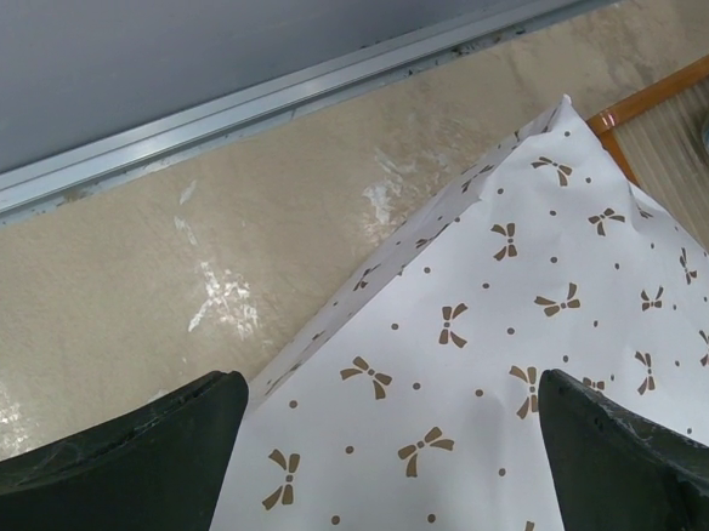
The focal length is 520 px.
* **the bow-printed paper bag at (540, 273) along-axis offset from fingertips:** 5.9 cm.
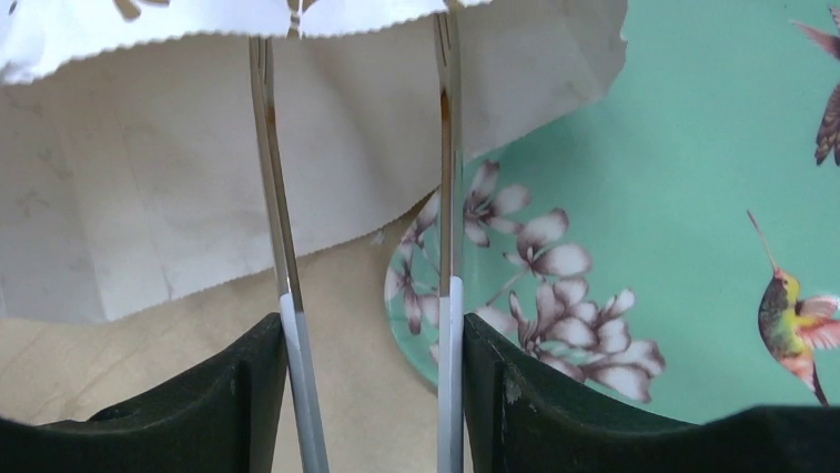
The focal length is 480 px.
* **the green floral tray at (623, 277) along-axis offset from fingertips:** 4.5 cm.
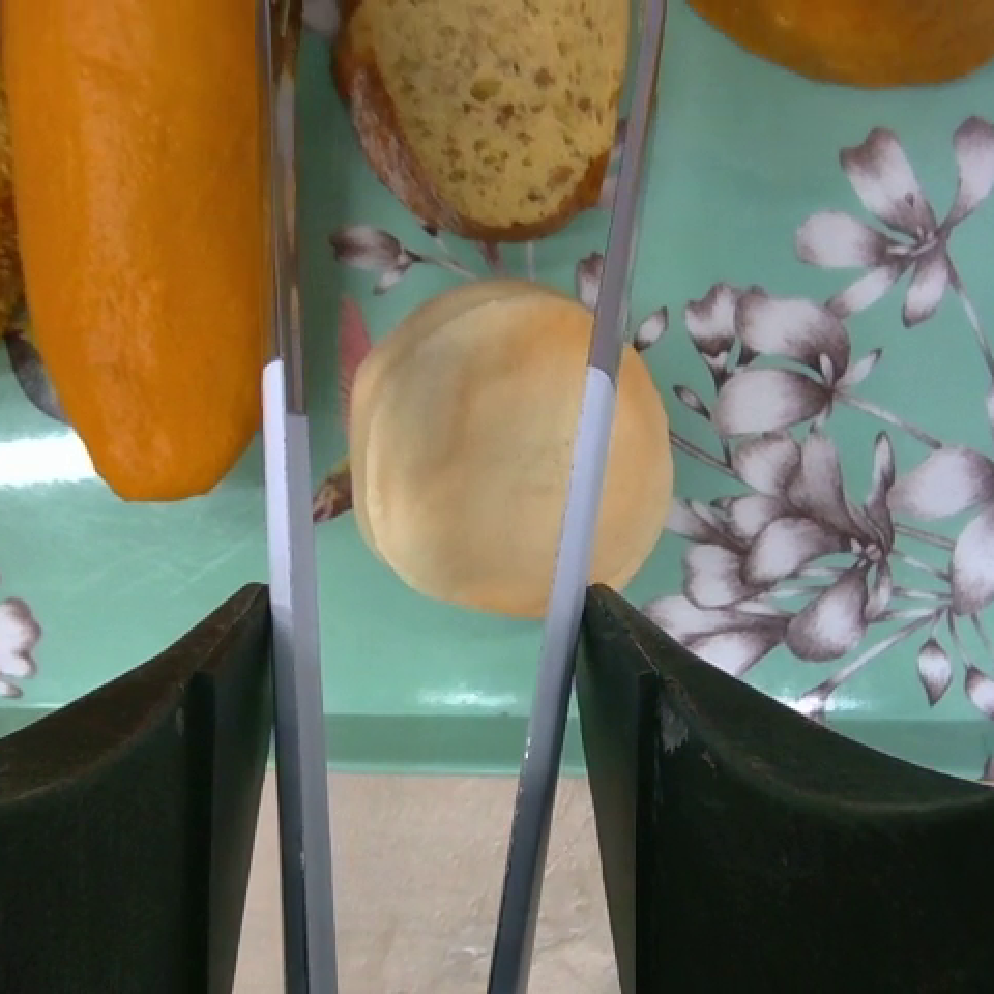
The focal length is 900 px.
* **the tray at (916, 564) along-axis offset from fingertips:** 6.0 cm.
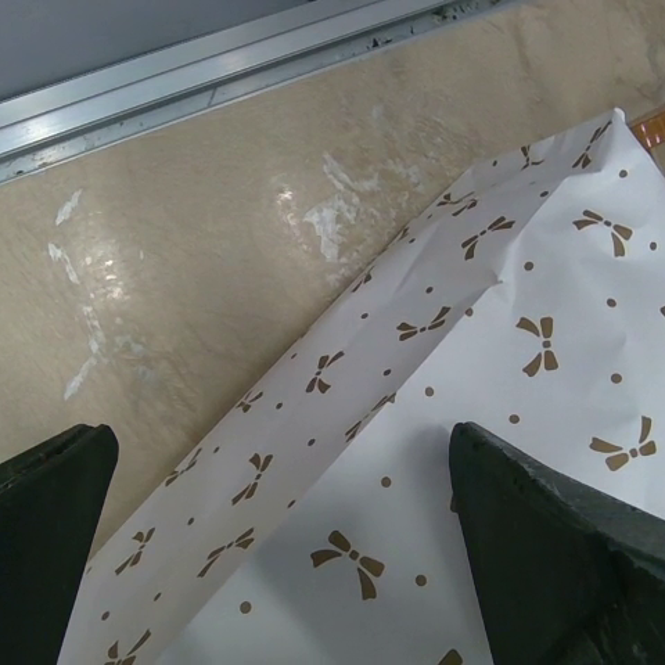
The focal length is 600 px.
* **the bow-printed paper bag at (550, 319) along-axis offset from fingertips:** 3.2 cm.
